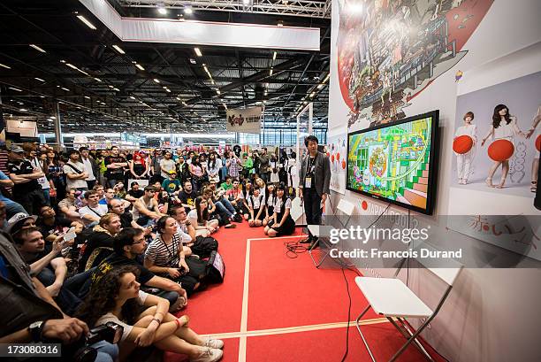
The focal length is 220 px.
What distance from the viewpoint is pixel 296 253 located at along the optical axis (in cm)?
386

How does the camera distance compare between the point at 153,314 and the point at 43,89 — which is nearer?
the point at 153,314

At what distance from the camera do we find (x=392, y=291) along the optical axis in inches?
72.8

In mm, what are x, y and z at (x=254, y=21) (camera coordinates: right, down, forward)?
(-458, -4456, 6176)

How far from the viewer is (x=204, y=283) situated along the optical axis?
2.87m

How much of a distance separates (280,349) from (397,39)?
319 cm

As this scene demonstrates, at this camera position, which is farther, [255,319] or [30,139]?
[30,139]

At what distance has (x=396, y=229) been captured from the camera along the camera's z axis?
2410mm

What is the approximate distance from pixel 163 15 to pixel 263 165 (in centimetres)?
561

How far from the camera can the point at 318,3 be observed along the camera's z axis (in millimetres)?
5312

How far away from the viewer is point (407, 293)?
1837 mm

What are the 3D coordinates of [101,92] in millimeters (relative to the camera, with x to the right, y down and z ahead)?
(-9642, -5035, 12562)

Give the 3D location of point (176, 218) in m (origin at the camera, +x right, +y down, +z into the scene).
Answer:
(-1.38, 0.54, 3.23)

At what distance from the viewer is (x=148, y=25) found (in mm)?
4840

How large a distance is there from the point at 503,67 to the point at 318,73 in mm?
9142

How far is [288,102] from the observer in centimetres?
1464

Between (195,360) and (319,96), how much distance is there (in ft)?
48.5

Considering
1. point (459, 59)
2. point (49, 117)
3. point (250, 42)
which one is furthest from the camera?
point (49, 117)

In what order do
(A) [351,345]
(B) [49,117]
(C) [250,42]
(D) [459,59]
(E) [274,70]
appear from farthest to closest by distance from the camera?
(B) [49,117] > (E) [274,70] > (C) [250,42] > (A) [351,345] > (D) [459,59]

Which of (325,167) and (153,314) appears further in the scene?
(325,167)

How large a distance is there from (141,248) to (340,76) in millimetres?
3854

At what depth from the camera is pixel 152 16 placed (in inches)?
233

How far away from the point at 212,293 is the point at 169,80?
957 cm
